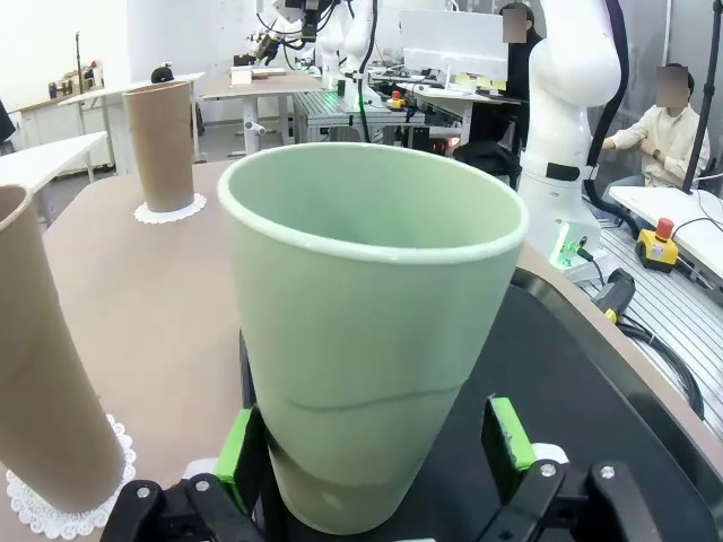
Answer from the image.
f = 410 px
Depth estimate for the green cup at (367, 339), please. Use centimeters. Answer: 9.0 centimeters.
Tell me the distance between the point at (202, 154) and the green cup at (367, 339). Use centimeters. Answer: 407.8 centimeters.
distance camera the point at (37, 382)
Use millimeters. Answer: 122 millimeters.
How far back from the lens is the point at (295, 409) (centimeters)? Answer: 11.2 centimeters.
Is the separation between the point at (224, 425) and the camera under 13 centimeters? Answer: No.
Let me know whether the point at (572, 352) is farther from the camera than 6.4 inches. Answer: Yes.
